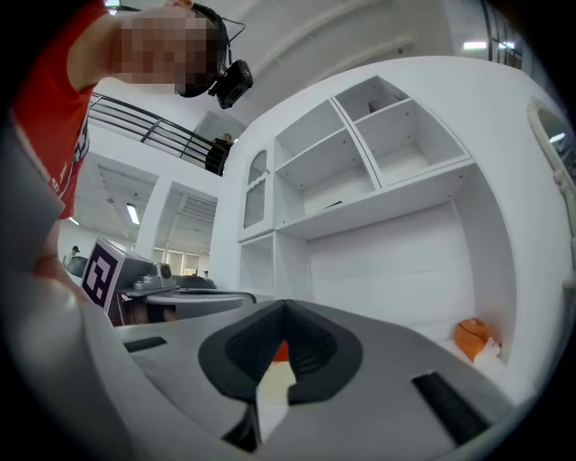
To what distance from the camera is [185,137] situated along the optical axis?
1.939 meters

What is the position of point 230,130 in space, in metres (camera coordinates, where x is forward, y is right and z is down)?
(2.643, -1.356, -2.356)

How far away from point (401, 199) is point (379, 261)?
245mm

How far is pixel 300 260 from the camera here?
0.601 m

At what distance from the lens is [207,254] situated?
16.390ft

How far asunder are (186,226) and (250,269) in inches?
139.18

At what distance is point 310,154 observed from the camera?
53.4cm

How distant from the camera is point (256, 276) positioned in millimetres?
691

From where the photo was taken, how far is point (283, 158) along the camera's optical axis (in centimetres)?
71.3

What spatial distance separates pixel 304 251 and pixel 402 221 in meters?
0.435

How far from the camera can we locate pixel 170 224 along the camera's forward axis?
2.862 meters

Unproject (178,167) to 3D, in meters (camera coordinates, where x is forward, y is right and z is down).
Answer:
(1.555, -1.589, -0.901)

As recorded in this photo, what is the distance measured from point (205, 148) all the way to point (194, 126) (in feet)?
2.085

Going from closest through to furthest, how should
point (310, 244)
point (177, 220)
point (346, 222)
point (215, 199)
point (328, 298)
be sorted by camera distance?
point (346, 222) → point (328, 298) → point (310, 244) → point (215, 199) → point (177, 220)

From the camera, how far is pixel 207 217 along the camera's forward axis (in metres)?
2.859

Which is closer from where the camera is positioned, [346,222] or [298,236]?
[346,222]

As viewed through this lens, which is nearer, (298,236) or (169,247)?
(298,236)
